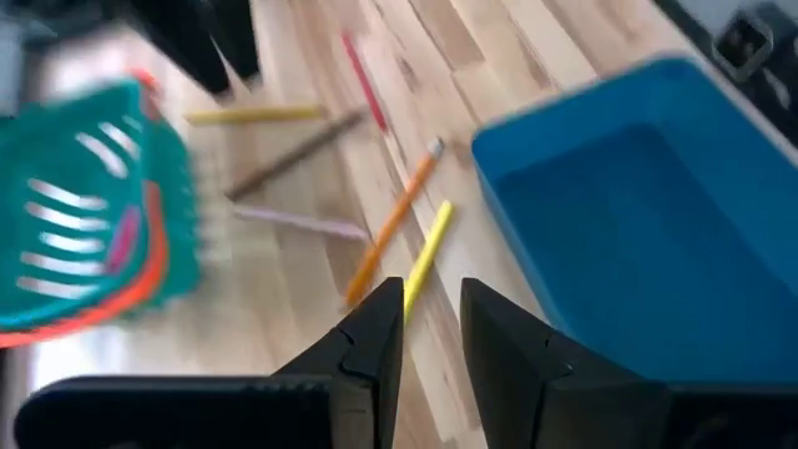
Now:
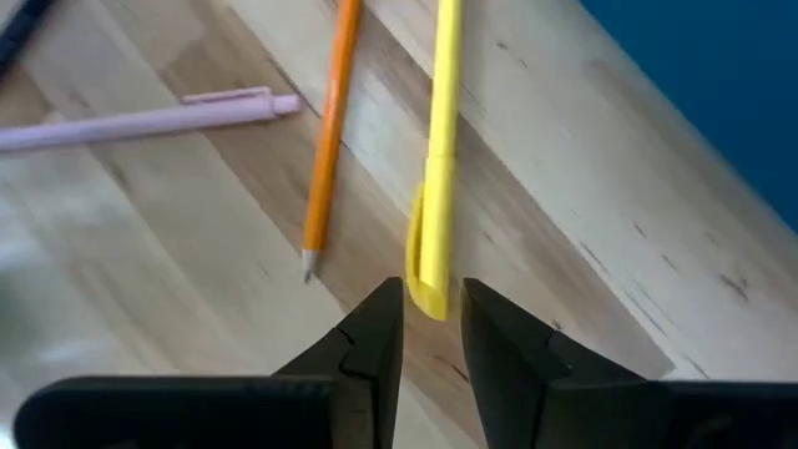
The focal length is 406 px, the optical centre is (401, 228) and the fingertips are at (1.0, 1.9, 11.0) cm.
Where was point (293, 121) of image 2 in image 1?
[361, 245]
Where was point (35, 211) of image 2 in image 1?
[239, 245]
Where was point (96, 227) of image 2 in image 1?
[260, 259]
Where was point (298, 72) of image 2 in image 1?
[372, 223]
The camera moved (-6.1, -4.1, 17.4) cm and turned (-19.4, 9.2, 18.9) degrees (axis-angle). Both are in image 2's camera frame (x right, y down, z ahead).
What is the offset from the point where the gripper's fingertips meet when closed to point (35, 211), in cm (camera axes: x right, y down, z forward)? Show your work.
In image 1: (239, 245)
Lens distortion: small
With the camera's turn undone = (239, 245) rotated by (19.4, -9.2, -18.9) degrees = (146, 172)
Disparity in x = 146 − 35 = 111 px
Pixels from centre = 146 − 401 = -255 px
Depth = (focal length × move right − pixels from centre × move ahead) / disparity = (406 × (-6.1) − (-255) × 17.4) / 111 = (-2476.6 − (-4437)) / 111 = 1960.4 / 111 = 17.7 cm
Right of the camera ≈ -16.2 cm
Down from the camera ≈ -0.7 cm
Offset = (right, down, depth) − fingertips = (-16.2, -0.7, 17.7) − (1.0, 1.9, 11.0) = (-17.2, -2.6, 6.7) cm
Would closing now pinch that exact spot? no
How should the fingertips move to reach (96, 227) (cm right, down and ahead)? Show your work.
In image 1: (260, 259)
Lens distortion: small
With the camera's turn undone = (260, 259) rotated by (19.4, -9.2, -18.9) degrees = (176, 179)
Disparity in x = 176 − 96 = 80 px
Pixels from centre = 176 − 401 = -225 px
Depth = (focal length × move right − pixels from centre × move ahead) / disparity = (406 × (-6.1) − (-225) × 17.4) / 80 = (-2476.6 − (-3915)) / 80 = 1438.4 / 80 = 18.0 cm
Right of the camera ≈ -13.8 cm
Down from the camera ≈ 0.0 cm
Offset = (right, down, depth) − fingertips = (-13.8, 0.0, 18.0) − (1.0, 1.9, 11.0) = (-14.8, -1.9, 7.0) cm
Would closing now pinch that exact spot? no
